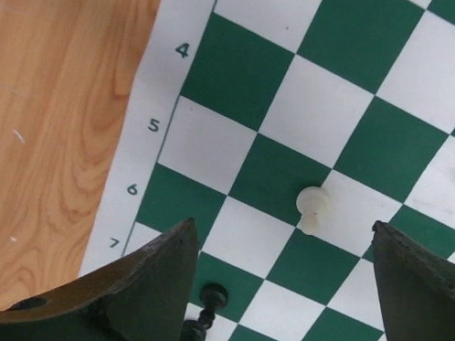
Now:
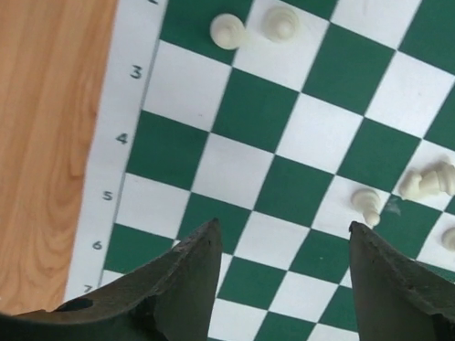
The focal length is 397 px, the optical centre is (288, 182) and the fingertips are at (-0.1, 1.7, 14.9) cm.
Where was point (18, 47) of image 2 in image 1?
out of view
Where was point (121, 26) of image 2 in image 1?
out of view
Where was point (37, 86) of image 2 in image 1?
out of view
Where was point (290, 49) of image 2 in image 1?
out of view
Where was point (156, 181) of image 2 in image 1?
[216, 112]
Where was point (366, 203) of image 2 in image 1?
out of view
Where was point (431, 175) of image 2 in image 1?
out of view
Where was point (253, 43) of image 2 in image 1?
out of view
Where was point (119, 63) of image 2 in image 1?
out of view
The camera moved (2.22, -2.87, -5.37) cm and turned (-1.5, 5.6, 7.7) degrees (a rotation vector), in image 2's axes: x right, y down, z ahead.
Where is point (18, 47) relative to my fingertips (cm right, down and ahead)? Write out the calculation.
Same point in image 1: out of view, so can't triangulate
Depth by eye ≈ 18.9 cm
Right of the camera ≈ -13.0 cm
Down from the camera ≈ -6.5 cm
Offset = (right, down, depth) - fingertips = (-13.0, -6.5, 18.9) - (-0.1, 1.7, 14.9) = (-12.9, -8.2, 4.0) cm
Between the fingers? no
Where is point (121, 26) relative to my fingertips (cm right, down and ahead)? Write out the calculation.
Same point in image 1: out of view, so can't triangulate
Depth by eye ≈ 18.7 cm
Right of the camera = (x - centre x) · depth / focal length = (121 - 288) · 18.7 / 397 = -7.9 cm
Down from the camera = (y - centre y) · depth / focal length = (26 - 182) · 18.7 / 397 = -7.3 cm
Offset = (right, down, depth) - fingertips = (-7.9, -7.3, 18.7) - (-0.1, 1.7, 14.9) = (-7.8, -9.0, 3.8) cm
Between the fingers? no
